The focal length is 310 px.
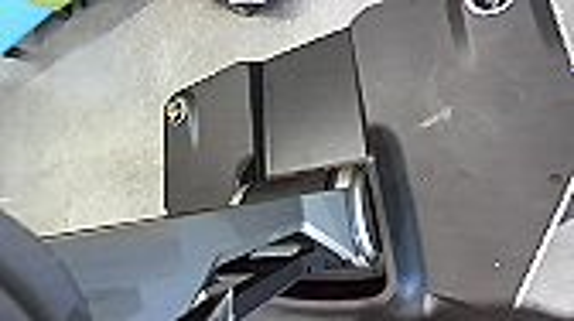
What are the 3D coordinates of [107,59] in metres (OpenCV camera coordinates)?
(-0.675, -0.383, 1.166)

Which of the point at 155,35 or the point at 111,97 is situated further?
the point at 111,97

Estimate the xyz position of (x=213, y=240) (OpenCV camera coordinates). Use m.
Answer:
(-0.046, 0.051, 0.195)

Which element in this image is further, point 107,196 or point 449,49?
point 107,196

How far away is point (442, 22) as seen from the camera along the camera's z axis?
1.297 feet

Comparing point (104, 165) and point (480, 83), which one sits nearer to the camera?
point (480, 83)

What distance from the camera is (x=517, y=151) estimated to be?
13.41 inches

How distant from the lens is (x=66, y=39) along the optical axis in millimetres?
1301

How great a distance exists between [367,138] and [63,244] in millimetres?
356

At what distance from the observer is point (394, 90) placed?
411 mm

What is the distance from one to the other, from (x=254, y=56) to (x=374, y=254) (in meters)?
0.68

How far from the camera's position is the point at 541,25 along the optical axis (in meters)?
0.34

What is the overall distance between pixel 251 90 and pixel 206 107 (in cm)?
10.1

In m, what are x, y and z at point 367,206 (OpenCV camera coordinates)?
(0.091, 0.052, 0.346)

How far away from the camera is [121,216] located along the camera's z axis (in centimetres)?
111.6

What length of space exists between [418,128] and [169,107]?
46.8 cm

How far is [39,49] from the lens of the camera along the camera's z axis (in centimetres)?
140.2

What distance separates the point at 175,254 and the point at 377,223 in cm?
25.3

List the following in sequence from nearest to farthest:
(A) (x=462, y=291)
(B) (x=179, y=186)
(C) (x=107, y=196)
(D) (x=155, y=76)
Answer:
(A) (x=462, y=291) → (B) (x=179, y=186) → (D) (x=155, y=76) → (C) (x=107, y=196)

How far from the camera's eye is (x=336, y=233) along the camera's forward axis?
315 mm

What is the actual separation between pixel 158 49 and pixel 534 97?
3.388 ft

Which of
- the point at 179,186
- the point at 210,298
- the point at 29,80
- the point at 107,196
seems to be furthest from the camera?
the point at 29,80

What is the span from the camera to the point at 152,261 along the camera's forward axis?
0.16 metres
